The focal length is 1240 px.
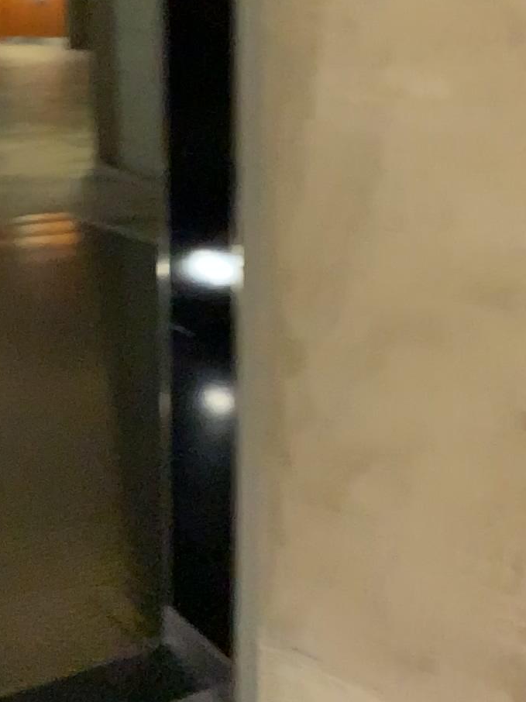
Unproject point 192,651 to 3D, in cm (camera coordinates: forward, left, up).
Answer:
(273, 15, -63)

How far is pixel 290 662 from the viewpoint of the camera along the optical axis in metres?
2.42

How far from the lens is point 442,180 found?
1919mm

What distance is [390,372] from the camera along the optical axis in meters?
2.09

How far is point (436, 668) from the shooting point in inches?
85.2

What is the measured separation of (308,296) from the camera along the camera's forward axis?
2.17 m

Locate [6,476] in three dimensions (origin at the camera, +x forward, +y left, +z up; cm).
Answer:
(381, 76, -37)

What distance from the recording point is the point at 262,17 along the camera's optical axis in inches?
81.8

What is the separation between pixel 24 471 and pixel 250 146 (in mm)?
1980

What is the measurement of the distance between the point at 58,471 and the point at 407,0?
235 centimetres

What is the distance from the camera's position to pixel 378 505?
218cm

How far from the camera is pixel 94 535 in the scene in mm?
3401

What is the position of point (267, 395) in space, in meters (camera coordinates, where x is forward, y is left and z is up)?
(2.30, -0.01, -0.08)

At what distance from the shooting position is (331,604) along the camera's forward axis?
2.31 metres
